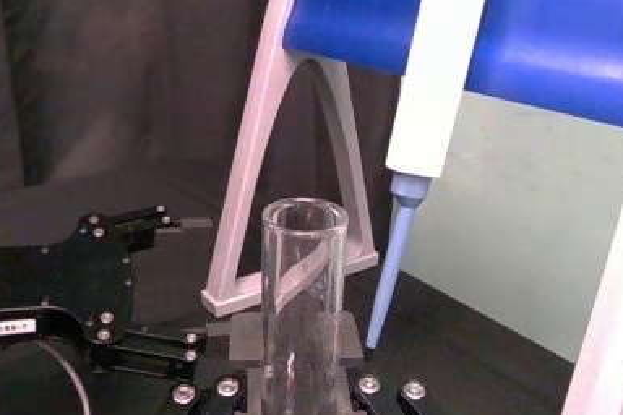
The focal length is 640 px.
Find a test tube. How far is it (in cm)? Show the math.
Location: (312, 281)
Opposite edges: (264, 328), (338, 330)
Size in pixels = √((338 - 264)² + (330 - 328)²) = 74 px
True size ≈ 1.6 cm
Distance from the camera = focal length · true size / size in pixels = 640 · 1.6 / 74 = 13.8 cm
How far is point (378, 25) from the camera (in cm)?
39.0
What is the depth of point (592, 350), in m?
0.26
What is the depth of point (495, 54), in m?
0.32
